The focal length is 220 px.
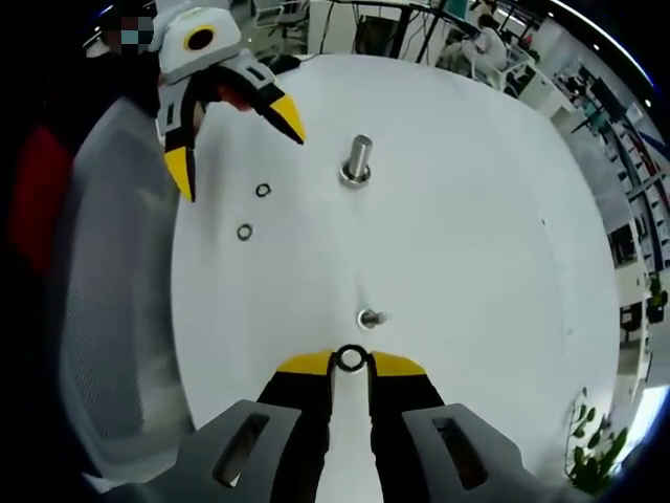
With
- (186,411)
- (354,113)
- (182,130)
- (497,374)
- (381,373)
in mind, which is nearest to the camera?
(381,373)

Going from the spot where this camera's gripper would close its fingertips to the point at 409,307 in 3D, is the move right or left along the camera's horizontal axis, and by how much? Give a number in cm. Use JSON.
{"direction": "right", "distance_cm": 6.6}

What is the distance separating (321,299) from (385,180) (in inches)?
6.36

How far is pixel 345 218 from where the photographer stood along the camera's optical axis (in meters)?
0.24

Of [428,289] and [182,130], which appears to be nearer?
[182,130]

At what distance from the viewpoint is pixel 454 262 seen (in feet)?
0.79

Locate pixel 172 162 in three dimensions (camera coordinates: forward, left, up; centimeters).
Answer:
(12.7, 13.7, 7.5)

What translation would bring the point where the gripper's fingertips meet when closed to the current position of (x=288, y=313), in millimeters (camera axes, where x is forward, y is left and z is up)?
(82, 57, 6)

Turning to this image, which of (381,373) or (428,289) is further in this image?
(428,289)

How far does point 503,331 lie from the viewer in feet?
0.73

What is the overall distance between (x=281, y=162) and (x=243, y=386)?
0.855ft

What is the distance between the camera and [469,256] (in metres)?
0.25

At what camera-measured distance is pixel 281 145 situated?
263mm

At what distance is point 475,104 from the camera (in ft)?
1.21

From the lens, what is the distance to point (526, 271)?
252 millimetres

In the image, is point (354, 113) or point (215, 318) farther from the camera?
point (354, 113)

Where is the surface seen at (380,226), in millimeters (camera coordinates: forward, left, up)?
(243, -41, 33)

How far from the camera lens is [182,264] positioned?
0.21 meters

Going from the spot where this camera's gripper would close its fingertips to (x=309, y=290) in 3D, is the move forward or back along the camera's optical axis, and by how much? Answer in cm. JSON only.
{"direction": "forward", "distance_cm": 9.0}

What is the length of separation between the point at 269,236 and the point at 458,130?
365 millimetres

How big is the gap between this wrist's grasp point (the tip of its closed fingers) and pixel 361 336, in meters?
0.09

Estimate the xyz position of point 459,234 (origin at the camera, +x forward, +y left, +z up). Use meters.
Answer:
(0.253, -0.146, 0.028)

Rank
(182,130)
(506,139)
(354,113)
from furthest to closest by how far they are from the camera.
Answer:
(506,139) → (354,113) → (182,130)

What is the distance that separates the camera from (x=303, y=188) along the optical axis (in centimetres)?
24.7

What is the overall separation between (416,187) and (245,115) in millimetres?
284

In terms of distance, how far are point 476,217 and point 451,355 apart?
185mm

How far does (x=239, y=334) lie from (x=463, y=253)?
0.885 feet
